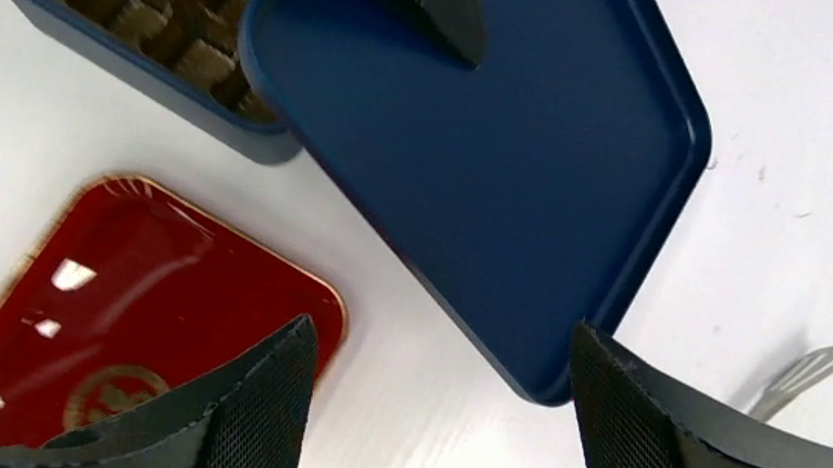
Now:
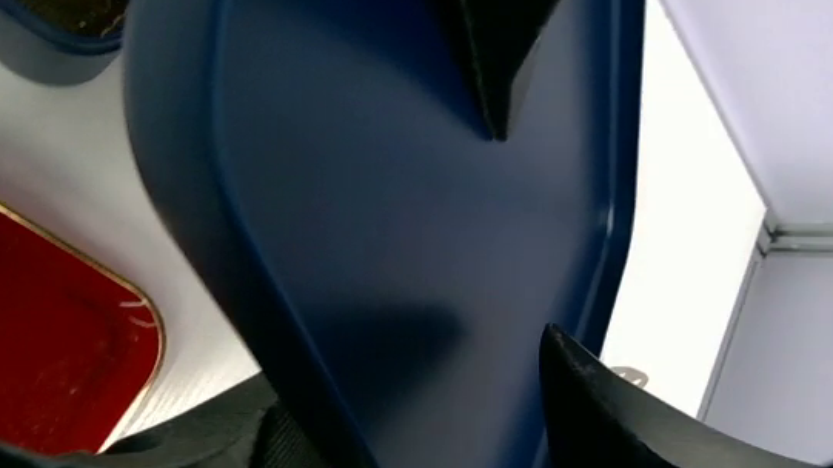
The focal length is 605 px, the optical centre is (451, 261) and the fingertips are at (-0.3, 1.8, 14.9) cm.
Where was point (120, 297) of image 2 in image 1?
[313, 286]
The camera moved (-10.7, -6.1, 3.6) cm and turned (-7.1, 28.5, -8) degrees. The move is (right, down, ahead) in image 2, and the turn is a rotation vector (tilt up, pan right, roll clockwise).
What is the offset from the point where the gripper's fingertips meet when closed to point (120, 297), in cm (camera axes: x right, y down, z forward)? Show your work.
In image 1: (313, 286)
Lens distortion: small
Without the rotation = (313, 286) rotated by (7.1, -28.5, 8) degrees = (-80, 154)
Parallax in x = -80 - 120 = -200 px
Pixels from centre = -80 - 451 = -531 px
Depth = (focal length * move right - pixels from centre * move ahead) / parallax = (605 * (-10.7) - (-531) * 3.6) / (-200) = (-6473.5 - (-1911.6)) / (-200) = -4561.9 / (-200) = 22.8 cm
Right of the camera = (x - centre x) * depth / focal length = (120 - 451) * 22.8 / 605 = -12.5 cm
Down from the camera = (y - centre y) * depth / focal length = (297 - 261) * 22.8 / 605 = 1.4 cm
From the fingertips = (right, down, depth) - fingertips = (-12.5, 1.4, 22.8) - (-0.3, 1.8, 14.9) = (-12.2, -0.4, 7.9) cm
Between the fingers? no
